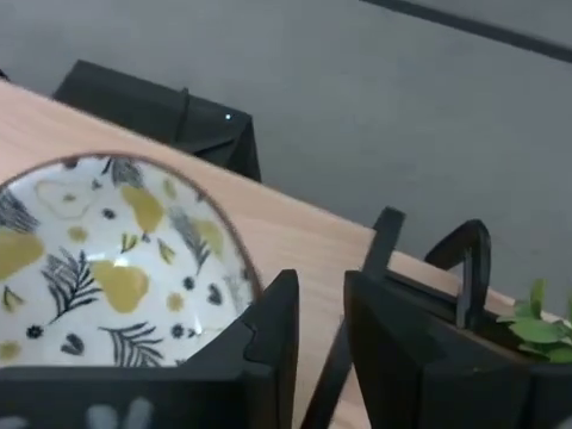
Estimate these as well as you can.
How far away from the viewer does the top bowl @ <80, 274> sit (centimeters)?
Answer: 21.4 cm
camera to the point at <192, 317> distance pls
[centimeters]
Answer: 20.3 cm
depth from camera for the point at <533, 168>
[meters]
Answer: 1.372 m
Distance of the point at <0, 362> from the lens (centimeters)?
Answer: 19.7 cm
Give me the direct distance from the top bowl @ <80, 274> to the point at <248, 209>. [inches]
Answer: 4.0 in
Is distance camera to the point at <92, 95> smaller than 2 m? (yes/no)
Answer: yes
